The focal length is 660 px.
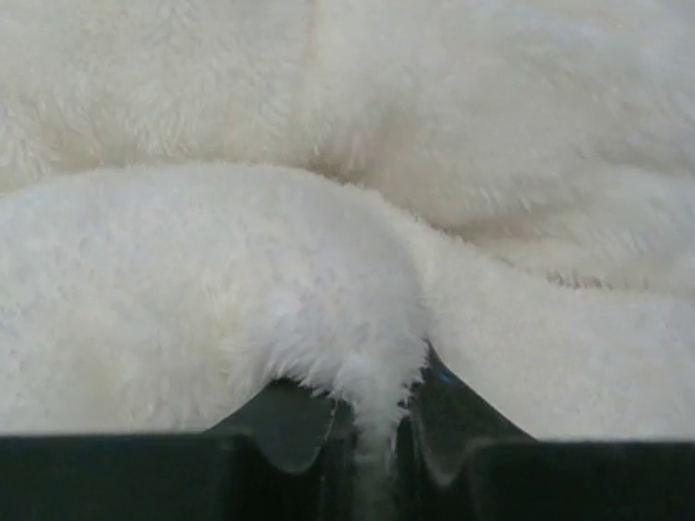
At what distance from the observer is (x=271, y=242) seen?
0.12m

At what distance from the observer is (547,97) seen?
0.15 metres

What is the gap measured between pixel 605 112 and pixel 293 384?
0.353 ft

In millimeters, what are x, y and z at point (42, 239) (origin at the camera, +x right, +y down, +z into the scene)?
(-58, -4, 128)

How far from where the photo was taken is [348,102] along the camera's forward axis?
15.3 centimetres

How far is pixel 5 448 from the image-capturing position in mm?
35

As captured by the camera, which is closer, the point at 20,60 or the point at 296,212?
the point at 296,212

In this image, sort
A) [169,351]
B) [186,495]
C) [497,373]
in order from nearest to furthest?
[186,495]
[169,351]
[497,373]

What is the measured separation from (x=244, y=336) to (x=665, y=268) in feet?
0.39

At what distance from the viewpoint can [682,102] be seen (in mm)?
158

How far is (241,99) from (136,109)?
0.077 feet

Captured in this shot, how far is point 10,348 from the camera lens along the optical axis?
0.384ft

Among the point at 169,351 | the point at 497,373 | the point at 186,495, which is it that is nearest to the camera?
the point at 186,495

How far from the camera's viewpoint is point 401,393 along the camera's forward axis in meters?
0.10

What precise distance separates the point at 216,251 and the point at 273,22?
61 mm

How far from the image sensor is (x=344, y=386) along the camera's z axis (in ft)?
0.33

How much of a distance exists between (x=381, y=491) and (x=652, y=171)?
11.6cm

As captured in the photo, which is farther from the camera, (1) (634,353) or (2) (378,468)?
(1) (634,353)

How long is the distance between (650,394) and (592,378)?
1.7 cm

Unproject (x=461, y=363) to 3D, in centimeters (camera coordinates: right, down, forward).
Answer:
(2.6, 2.3, 14.5)

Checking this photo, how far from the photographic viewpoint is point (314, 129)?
15.5 centimetres

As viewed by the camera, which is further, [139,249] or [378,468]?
[139,249]

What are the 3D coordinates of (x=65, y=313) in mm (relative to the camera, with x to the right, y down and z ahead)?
(-50, 9, 121)
